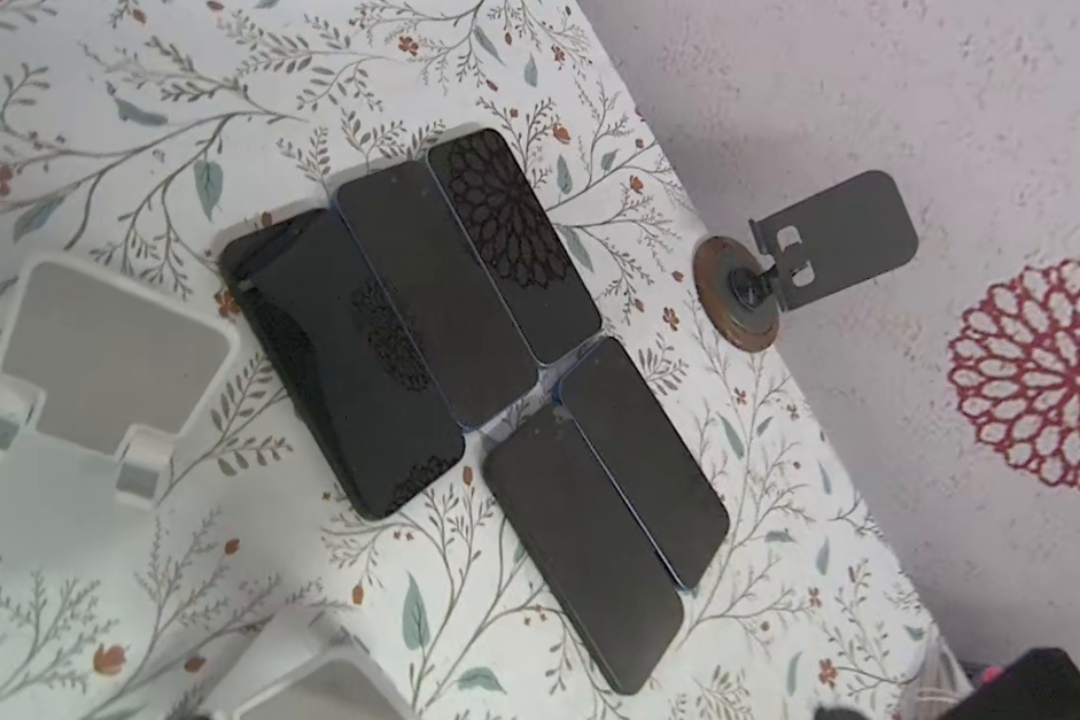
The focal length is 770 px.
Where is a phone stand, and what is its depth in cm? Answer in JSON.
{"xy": [838, 238], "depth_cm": 55.0}
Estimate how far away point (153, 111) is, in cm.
38.5
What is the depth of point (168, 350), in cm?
25.3
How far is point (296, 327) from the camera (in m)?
0.379
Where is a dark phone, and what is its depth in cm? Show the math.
Location: (326, 324)
Endpoints: (271, 226), (419, 492)
Apparent span = sqrt((419 - 271)^2 + (492 - 226)^2) = 304 px
Actual span: about 14.6 cm
Distance from the camera = focal length * actual span / apparent span = 770 * 14.6 / 304 = 37.0 cm
